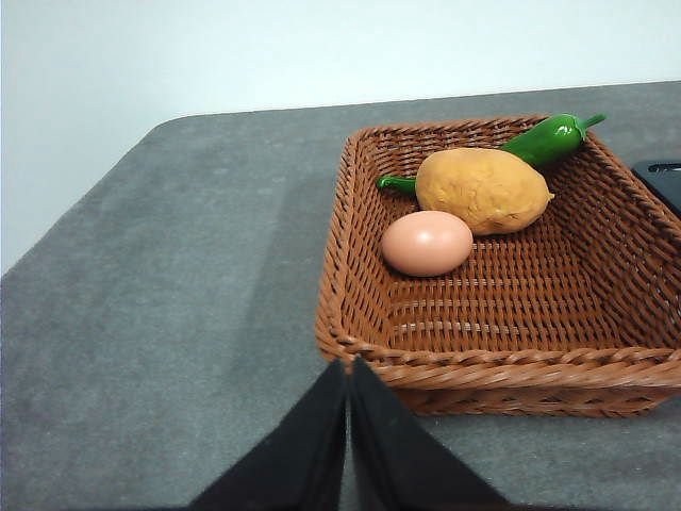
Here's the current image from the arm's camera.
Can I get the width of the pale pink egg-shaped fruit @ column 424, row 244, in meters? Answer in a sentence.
From the image, the width of the pale pink egg-shaped fruit @ column 424, row 244 is estimated at 0.059 m.
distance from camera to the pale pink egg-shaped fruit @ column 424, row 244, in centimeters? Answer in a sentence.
The pale pink egg-shaped fruit @ column 424, row 244 is at a depth of 30.4 cm.
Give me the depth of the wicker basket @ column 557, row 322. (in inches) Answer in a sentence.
From where the picture was taken, the wicker basket @ column 557, row 322 is about 11.2 in away.
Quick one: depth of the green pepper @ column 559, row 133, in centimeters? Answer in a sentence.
Relative to the camera, the green pepper @ column 559, row 133 sits at a depth of 36.4 cm.
